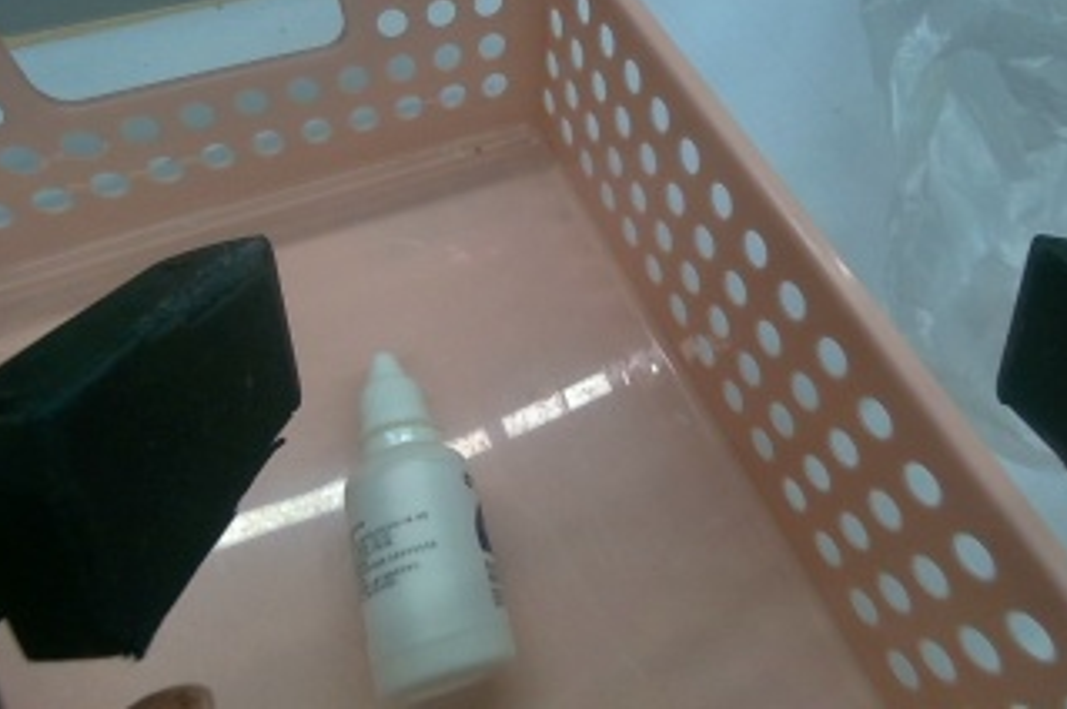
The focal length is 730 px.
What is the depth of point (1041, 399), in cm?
7.3
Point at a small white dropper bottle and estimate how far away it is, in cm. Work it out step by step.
Location: (423, 560)
Opposite edges: (353, 538), (480, 508)
Size in the image = sqrt((480 - 353)**2 + (538 - 508)**2) = 130 px
True size ~ 2.8 cm
Distance = focal length * true size / size in the image = 730 * 2.8 / 130 = 15.7 cm
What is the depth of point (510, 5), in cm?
22.2
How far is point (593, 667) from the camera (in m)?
0.18
